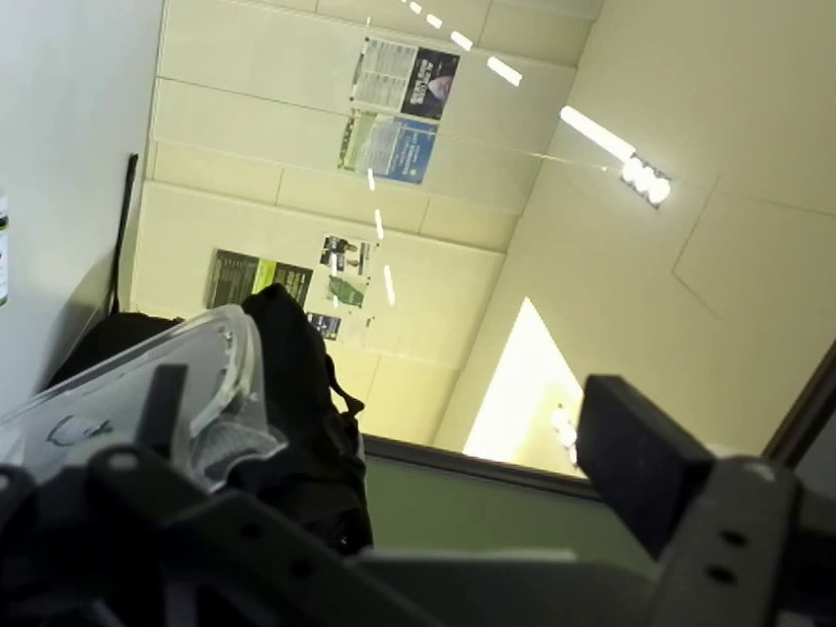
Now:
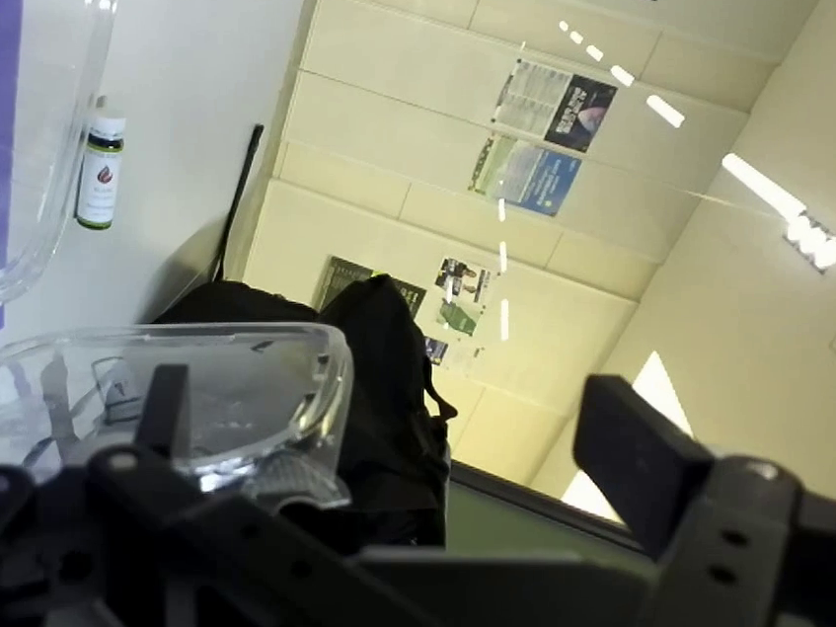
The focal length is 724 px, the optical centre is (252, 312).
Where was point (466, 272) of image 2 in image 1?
[347, 247]
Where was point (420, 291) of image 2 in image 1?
[307, 272]
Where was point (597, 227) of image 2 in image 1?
[460, 189]
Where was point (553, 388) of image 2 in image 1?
[442, 344]
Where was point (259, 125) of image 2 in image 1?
[133, 155]
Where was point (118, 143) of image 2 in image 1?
[3, 221]
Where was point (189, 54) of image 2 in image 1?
[57, 108]
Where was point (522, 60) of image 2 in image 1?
[370, 38]
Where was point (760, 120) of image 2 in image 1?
[587, 74]
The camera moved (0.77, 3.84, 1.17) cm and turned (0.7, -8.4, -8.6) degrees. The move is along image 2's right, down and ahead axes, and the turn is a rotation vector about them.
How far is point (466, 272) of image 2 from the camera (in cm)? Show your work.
In image 1: (347, 247)
Lens distortion: small
Corrected for the turn = (347, 247) rotated by (-0.7, 8.4, 8.6) degrees = (466, 277)
Parallax in y = 277 - 272 = 5 px, too small to triangulate
Depth: about 480.5 cm
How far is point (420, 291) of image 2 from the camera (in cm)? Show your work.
In image 1: (307, 272)
Lens distortion: small
Corrected for the turn = (307, 272) rotated by (-0.7, 8.4, 8.6) degrees = (420, 297)
Parallax in y = 297 - 291 = 6 px, too small to triangulate
Depth: about 494.3 cm
